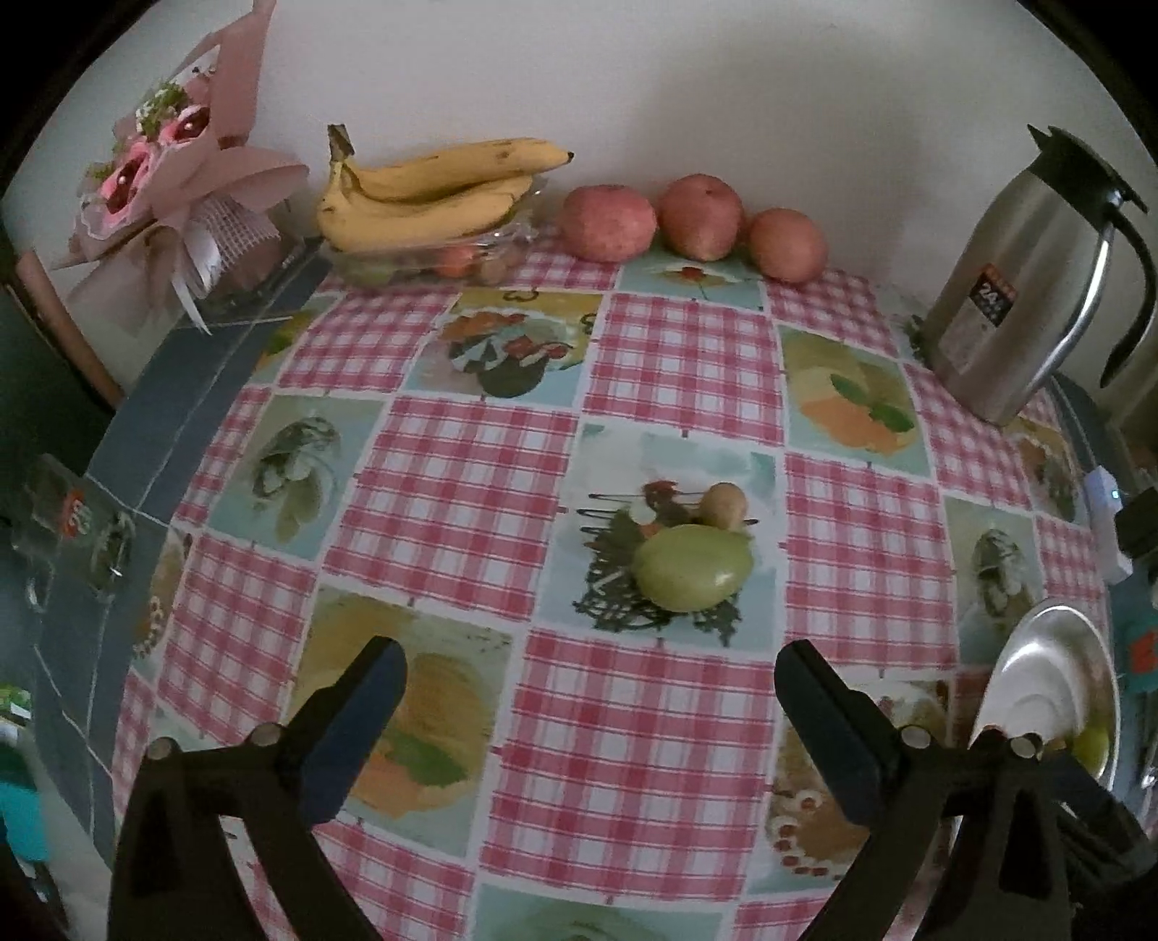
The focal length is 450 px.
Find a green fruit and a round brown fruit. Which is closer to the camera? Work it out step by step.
Green fruit: at (689, 567), depth ≈ 18.0 cm
Round brown fruit: at (701, 211), depth ≈ 29.0 cm
Compare the depths: 18.0 < 29.0
Closer to the camera: green fruit
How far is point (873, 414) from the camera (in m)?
0.255
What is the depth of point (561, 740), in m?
0.178
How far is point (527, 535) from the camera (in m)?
0.223
